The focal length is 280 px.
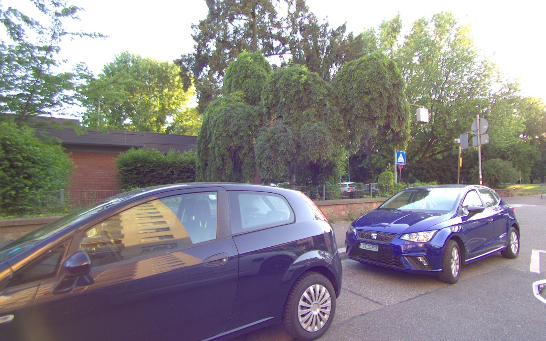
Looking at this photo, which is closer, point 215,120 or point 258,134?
point 258,134

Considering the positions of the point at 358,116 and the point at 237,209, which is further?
the point at 358,116

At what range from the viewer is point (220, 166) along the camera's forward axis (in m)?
10.2

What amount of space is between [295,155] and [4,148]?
7.15 metres

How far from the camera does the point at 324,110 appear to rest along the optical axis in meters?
9.24

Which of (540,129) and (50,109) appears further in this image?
(540,129)

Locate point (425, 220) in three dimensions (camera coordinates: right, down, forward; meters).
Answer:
(2.28, 0.69, 4.22)

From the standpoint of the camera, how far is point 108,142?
14.5 meters

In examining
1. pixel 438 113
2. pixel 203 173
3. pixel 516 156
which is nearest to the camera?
pixel 203 173

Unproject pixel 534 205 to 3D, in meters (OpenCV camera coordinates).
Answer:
(14.41, 1.75, 15.57)

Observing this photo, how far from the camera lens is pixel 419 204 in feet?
19.9

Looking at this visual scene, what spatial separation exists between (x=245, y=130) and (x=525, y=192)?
25608mm

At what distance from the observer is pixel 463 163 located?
1090 inches

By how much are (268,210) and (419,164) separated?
2952 cm

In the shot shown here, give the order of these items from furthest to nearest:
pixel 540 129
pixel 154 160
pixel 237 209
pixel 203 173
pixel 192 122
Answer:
pixel 540 129 > pixel 192 122 > pixel 154 160 > pixel 203 173 > pixel 237 209

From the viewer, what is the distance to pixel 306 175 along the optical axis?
11.8 m

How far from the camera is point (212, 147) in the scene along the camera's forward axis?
10244 millimetres

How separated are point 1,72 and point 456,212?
435 inches

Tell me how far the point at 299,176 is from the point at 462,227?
25.3ft

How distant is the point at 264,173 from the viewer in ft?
29.8

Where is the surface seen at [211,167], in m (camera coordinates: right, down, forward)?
(-2.31, -0.18, 10.14)

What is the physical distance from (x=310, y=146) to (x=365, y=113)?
2139mm

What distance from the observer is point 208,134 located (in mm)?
10397
